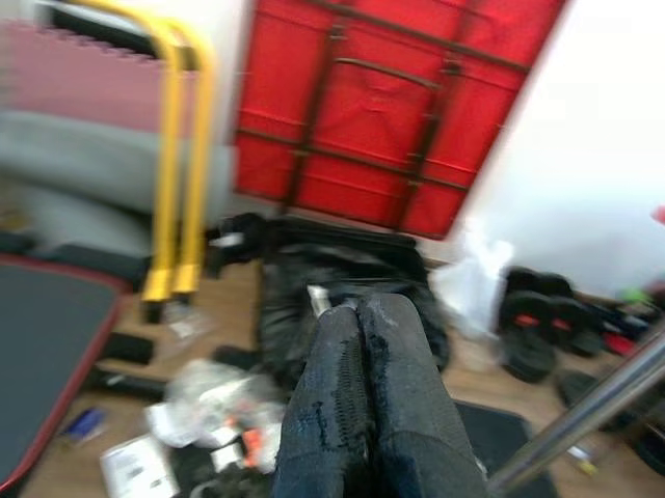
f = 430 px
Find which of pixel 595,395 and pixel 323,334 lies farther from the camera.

Pixel 595,395.

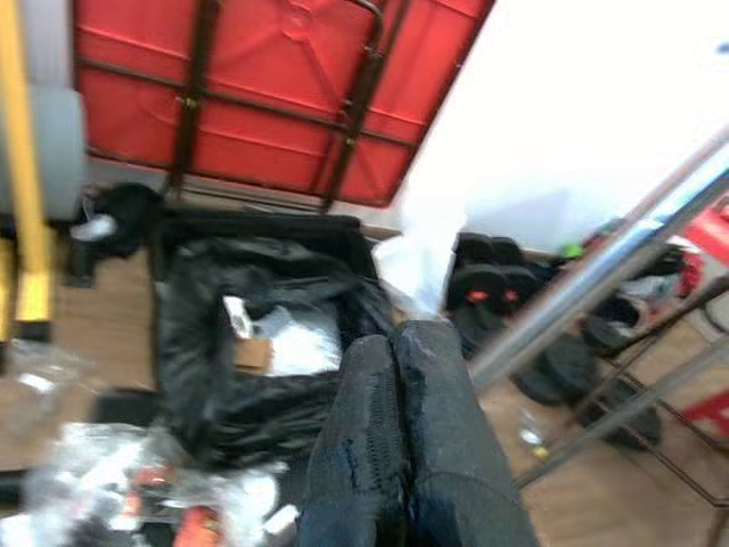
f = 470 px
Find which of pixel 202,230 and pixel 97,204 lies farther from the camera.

Pixel 97,204.

